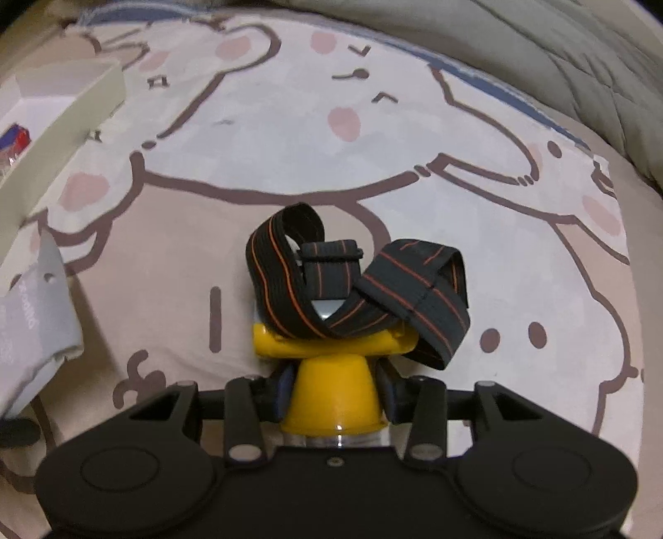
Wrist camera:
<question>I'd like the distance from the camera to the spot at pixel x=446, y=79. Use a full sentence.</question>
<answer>The distance from the camera to the spot at pixel x=446, y=79 comes out to 271 millimeters.</answer>
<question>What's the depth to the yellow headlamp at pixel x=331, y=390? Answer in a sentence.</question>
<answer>In this image, the depth of the yellow headlamp at pixel x=331, y=390 is roughly 104 millimeters.</answer>
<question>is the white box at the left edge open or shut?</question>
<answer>it's open, with something red and blue visible inside.</answer>
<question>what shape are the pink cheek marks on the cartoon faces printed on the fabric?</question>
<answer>rounded ovals</answer>
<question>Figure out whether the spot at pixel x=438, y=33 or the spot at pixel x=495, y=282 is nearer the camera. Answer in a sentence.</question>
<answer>Between the spot at pixel x=438, y=33 and the spot at pixel x=495, y=282, the nearer to the camera turns out to be the spot at pixel x=495, y=282.</answer>
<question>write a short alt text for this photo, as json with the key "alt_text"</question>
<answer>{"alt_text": "a black gripper over a yellow headlamp with a striped strap, on fabric printed with cartoon animals"}</answer>
